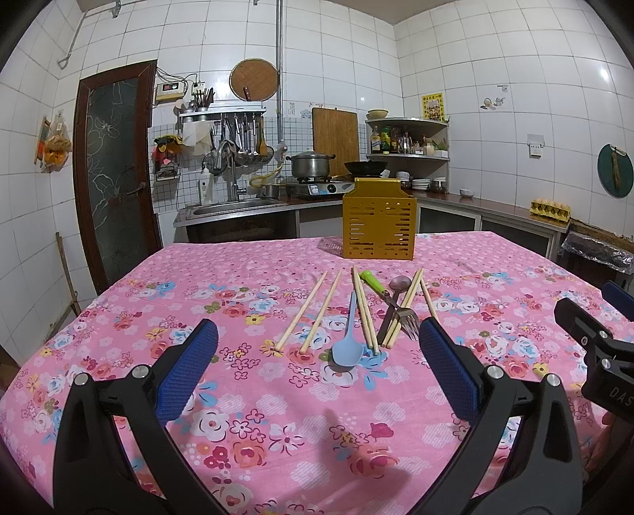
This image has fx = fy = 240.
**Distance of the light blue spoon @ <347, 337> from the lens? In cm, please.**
about 26.1 cm

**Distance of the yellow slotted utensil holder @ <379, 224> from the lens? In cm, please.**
about 47.9 cm

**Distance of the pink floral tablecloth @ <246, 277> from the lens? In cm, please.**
about 42.6 cm

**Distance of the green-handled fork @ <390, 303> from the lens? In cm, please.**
about 32.2 cm

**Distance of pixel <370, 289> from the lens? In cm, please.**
about 37.2 cm

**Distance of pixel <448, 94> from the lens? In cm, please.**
about 158.9 cm

